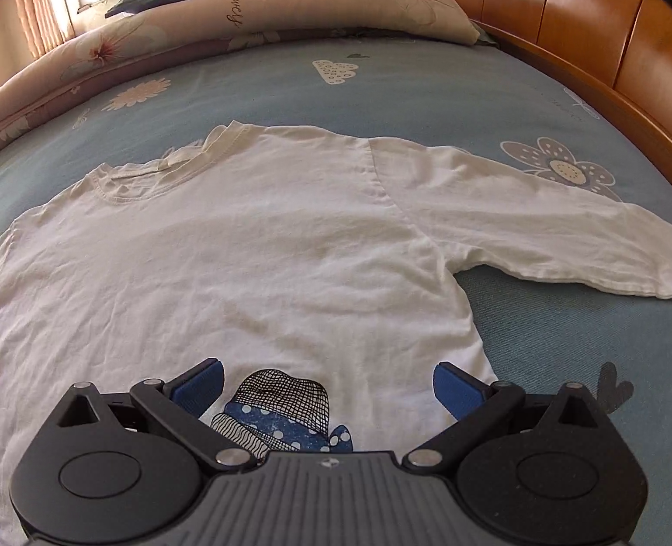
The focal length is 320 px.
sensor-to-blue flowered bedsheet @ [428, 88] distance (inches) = 16
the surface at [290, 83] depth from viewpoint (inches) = 16
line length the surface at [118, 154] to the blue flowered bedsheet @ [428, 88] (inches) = 17
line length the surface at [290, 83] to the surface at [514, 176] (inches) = 13
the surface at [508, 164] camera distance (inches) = 11
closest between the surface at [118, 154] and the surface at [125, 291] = surface at [125, 291]
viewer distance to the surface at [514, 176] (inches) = 11
